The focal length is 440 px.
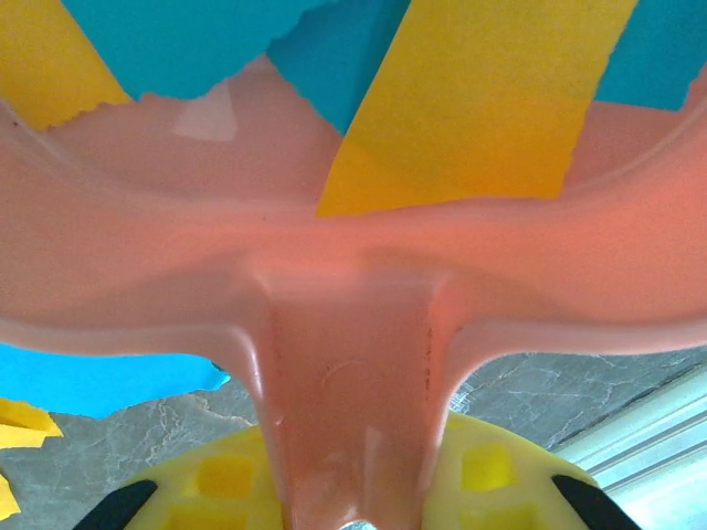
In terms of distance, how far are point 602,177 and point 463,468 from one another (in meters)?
0.051

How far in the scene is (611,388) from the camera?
165 millimetres

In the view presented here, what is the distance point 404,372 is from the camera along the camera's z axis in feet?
0.203

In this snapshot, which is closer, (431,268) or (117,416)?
(431,268)

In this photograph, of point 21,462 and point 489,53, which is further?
point 21,462

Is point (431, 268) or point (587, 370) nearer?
point (431, 268)

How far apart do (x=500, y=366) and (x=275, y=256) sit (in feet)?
0.365

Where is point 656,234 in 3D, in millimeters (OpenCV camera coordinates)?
(44, -4, 61)

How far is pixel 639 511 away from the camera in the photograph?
0.845 feet

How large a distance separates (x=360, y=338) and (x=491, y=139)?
3.4 cm

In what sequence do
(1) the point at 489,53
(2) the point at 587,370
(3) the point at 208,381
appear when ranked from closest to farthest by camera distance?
(1) the point at 489,53 < (3) the point at 208,381 < (2) the point at 587,370

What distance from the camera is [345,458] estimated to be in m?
0.068

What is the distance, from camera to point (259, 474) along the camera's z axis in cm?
6.8

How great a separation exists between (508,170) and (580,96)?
0.013m

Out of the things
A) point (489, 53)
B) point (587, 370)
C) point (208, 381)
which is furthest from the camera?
point (587, 370)

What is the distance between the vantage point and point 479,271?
0.062m

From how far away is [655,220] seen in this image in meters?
0.062

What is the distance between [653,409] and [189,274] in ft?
0.654

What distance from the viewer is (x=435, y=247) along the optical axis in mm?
63

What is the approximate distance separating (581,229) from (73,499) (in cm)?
21.3

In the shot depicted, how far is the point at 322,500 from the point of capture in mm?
72

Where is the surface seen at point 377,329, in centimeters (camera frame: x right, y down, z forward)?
(0.4, 0.9, 6.0)

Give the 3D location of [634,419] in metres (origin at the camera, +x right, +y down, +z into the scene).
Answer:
(0.122, 0.065, 0.184)
